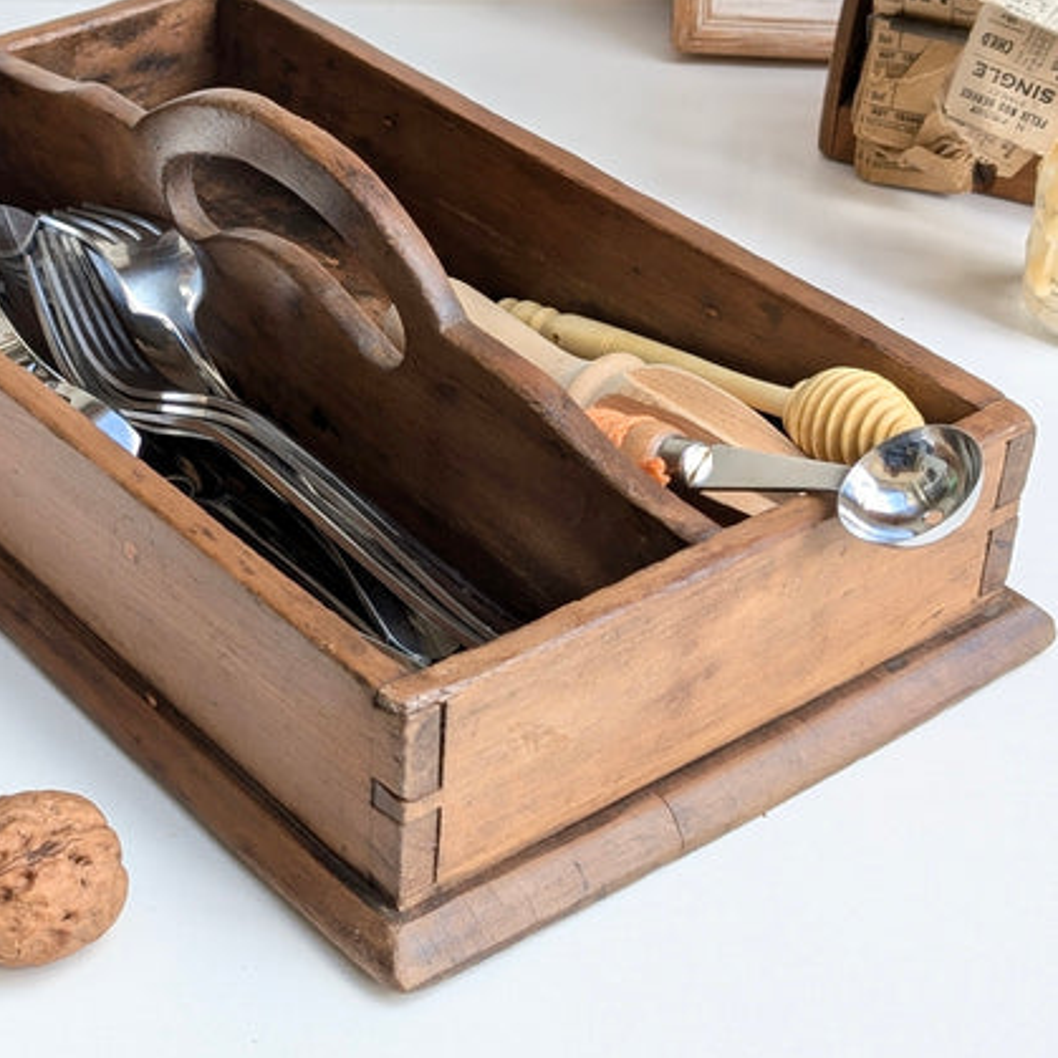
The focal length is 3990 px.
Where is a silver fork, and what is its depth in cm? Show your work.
Pixel: (246, 440)
Endpoints: (29, 268), (478, 642)
Apparent span = sqrt((478 - 29)^2 + (642 - 268)^2) = 584 px
Physical span: about 16.0 cm
Depth = focal length * physical span / apparent span = 3990 * 16.0 / 584 = 109.3 cm
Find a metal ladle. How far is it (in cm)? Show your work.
Pixel: (867, 488)
Endpoints: (665, 463), (978, 491)
Apparent span = sqrt((978 - 665)^2 + (491 - 463)^2) = 314 px
Physical span: about 7.9 cm
Depth = focal length * physical span / apparent span = 3990 * 7.9 / 314 = 100.4 cm
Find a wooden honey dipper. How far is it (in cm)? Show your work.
Pixel: (801, 405)
Endpoints: (503, 304), (917, 425)
Apparent span = sqrt((917 - 503)^2 + (425 - 304)^2) = 431 px
Physical span: about 11.1 cm
Depth = focal length * physical span / apparent span = 3990 * 11.1 / 431 = 102.8 cm
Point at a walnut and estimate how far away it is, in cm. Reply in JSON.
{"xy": [34, 877], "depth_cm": 93.4}
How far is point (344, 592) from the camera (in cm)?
104.6
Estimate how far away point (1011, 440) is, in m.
1.01
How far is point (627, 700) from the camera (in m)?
0.96
